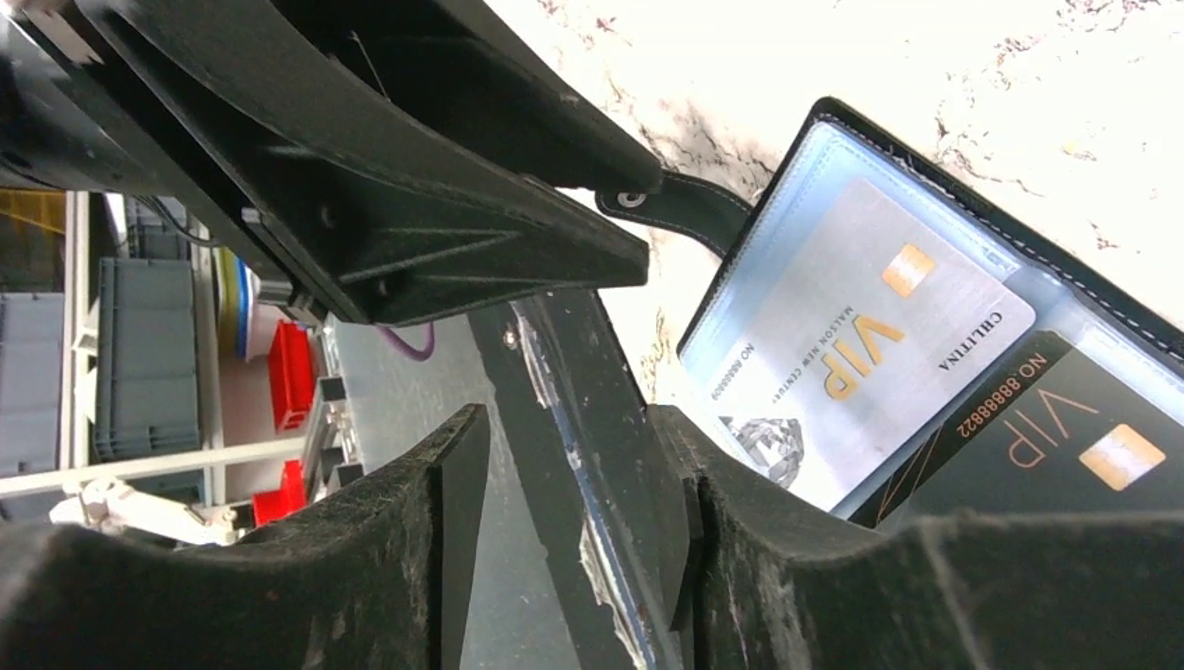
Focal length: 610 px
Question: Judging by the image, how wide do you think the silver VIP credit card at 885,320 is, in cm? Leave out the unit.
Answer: 6.9

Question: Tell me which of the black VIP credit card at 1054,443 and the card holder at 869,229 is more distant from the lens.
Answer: card holder

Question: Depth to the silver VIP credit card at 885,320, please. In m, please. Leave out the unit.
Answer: 0.153

